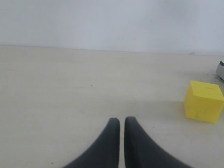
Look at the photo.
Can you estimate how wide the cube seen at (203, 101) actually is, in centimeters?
~8.2 centimeters
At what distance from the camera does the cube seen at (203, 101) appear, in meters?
~0.389 meters
